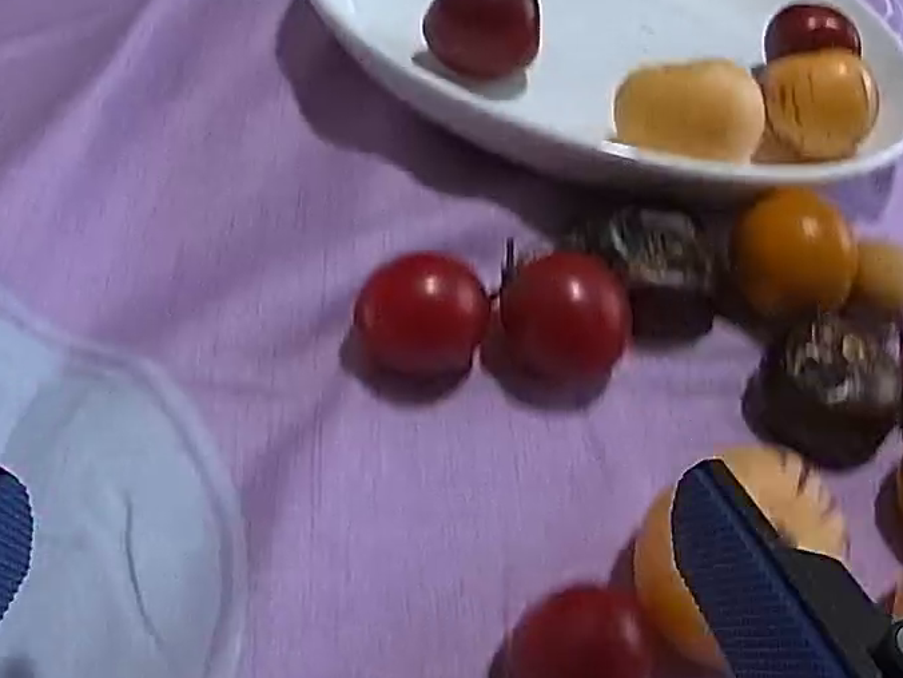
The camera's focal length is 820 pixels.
The breadth of the red tomato at (x=420, y=317) is about 3 cm.
Measured from the camera, the farther of the red tomato at (x=420, y=317) and the purple cloth at (x=56, y=75) is the purple cloth.
